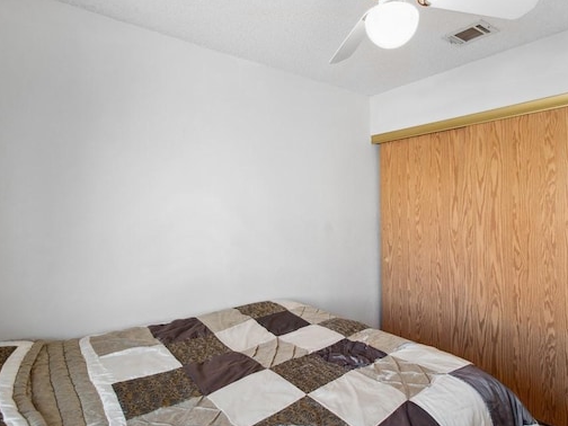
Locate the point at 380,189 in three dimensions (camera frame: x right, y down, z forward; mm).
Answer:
(894, -213, 2979)

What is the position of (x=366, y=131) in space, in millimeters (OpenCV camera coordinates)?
(763, -746, 2969)

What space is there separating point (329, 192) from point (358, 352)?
1.50 metres

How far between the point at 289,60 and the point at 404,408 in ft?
6.96

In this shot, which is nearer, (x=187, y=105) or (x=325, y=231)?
(x=187, y=105)

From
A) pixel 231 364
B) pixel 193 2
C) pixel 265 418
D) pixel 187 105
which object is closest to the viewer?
pixel 265 418

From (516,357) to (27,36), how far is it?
129 inches

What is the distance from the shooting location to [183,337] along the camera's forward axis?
167 centimetres

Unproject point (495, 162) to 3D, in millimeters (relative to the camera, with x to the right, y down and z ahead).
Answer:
(1427, -338, 2136)

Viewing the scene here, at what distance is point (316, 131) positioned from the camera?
2.63 m

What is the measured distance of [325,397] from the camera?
1.12 m

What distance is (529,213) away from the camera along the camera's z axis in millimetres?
1976

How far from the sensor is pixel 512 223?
2.06 m

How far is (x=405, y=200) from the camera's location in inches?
107

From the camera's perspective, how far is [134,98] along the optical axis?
187 cm

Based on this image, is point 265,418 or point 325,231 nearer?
point 265,418

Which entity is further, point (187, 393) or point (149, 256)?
point (149, 256)

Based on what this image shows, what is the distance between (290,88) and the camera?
2477 millimetres

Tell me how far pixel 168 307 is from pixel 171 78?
4.43 ft

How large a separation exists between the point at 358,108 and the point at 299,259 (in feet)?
4.78

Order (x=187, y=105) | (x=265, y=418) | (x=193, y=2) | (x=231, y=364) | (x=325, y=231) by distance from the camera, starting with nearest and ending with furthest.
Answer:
(x=265, y=418) → (x=231, y=364) → (x=193, y=2) → (x=187, y=105) → (x=325, y=231)

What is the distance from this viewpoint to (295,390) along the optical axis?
3.84 feet

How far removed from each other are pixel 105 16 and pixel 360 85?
1821 mm
